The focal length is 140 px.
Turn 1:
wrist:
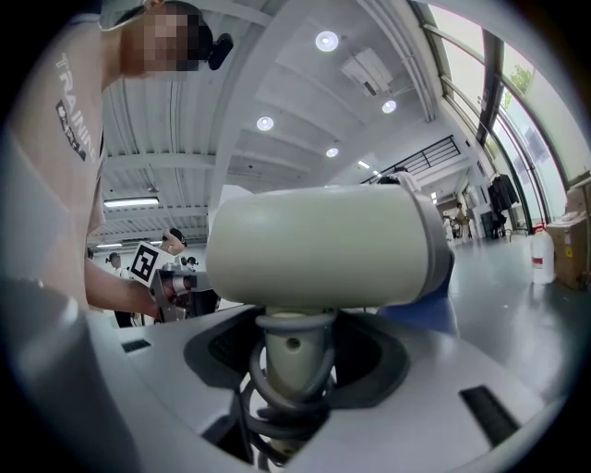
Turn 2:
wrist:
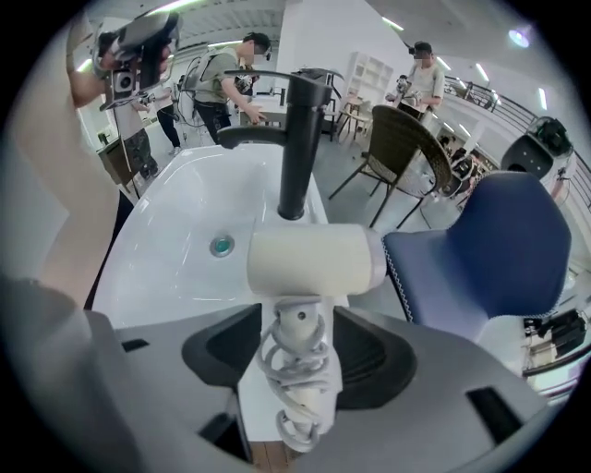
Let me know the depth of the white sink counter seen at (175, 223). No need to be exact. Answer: 0.3 meters
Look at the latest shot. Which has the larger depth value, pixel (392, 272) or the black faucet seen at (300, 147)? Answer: Pixel (392, 272)
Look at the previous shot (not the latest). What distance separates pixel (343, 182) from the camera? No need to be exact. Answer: 6.8 meters
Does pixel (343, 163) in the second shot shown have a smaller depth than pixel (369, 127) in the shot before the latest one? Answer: Yes
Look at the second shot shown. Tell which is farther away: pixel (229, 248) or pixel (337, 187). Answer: Pixel (337, 187)
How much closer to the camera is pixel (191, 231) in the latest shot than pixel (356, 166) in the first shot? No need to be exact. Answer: 5.8 meters
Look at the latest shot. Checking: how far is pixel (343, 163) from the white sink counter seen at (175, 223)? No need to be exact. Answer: 1.8 meters
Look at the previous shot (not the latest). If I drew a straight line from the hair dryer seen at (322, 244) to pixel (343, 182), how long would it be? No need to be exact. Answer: 7.8 meters
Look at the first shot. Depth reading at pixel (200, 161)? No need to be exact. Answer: 1.7 meters
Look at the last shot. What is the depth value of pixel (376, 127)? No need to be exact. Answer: 0.5 meters
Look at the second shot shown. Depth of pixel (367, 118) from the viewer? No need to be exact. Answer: 1.7 meters
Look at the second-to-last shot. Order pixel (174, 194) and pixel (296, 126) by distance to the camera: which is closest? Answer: Pixel (174, 194)
